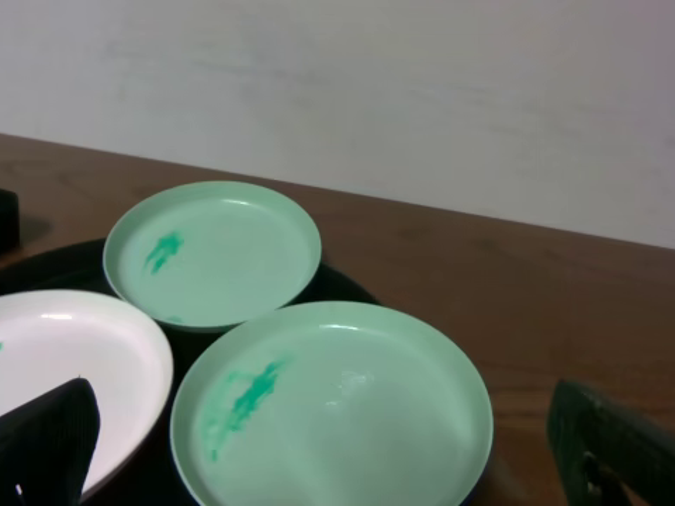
Q1. The spot at column 601, row 75 or the spot at column 4, row 387, which one's closer?
A1. The spot at column 4, row 387.

Q2. How far off is the spot at column 231, row 45 from whoever took this picture?
A2. 54.3 centimetres.

Q3. If I'm looking through this camera, how far away is the spot at column 324, row 364?
A3. 31.6 centimetres.

Q4. depth from camera for the spot at column 48, row 139
A4. 64.8 centimetres.

Q5. what depth is the spot at column 342, row 301 at
A5. 34.3 centimetres.

Q6. I'd like the distance from the camera to the spot at column 326, row 328.
A6. 33.6 centimetres.

Q7. If you stretched a string from the spot at column 231, row 45 straight to the spot at column 324, row 364, how long would it be?
A7. 41.6 centimetres.

